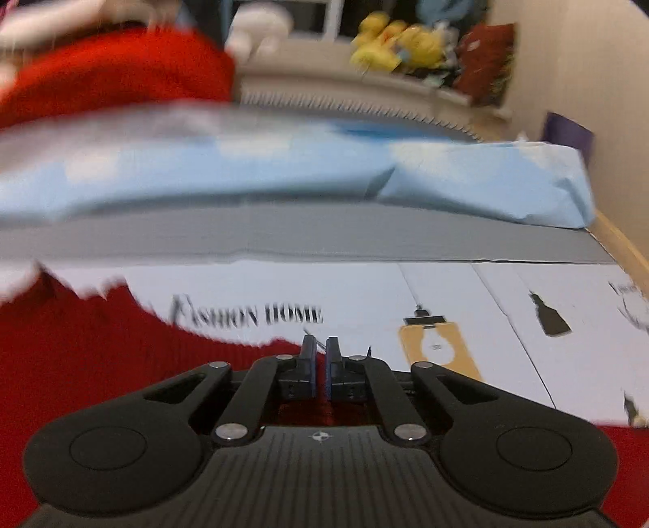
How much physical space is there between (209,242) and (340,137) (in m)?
0.341

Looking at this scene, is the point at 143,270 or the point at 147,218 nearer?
the point at 143,270

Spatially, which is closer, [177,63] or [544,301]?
[544,301]

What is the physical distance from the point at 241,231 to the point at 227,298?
0.332ft

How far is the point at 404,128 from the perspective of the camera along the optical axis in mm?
747

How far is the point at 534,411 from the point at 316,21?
202.8 cm

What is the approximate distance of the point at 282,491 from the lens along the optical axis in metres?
0.041

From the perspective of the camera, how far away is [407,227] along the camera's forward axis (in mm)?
367

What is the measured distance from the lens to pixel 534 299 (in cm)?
29.0

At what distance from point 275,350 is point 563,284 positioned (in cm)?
38.4

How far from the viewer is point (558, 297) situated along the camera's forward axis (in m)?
0.298

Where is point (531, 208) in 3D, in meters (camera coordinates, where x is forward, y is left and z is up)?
(0.452, -0.384, 0.118)

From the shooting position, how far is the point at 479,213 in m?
0.432

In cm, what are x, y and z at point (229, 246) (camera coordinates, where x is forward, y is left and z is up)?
(30.2, 9.5, 2.8)

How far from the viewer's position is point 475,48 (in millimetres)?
833

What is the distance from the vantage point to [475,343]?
9.32 inches

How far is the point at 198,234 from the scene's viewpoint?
31.3cm

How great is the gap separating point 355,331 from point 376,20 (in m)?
1.239

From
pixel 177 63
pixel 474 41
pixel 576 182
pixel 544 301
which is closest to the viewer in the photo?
pixel 544 301

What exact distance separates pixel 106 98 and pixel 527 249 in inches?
29.17

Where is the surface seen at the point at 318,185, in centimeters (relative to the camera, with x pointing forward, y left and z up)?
(39.4, 0.4, 11.7)

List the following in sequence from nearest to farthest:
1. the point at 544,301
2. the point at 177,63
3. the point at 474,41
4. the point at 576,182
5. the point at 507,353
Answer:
the point at 507,353
the point at 544,301
the point at 177,63
the point at 576,182
the point at 474,41

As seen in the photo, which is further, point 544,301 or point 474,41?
point 474,41
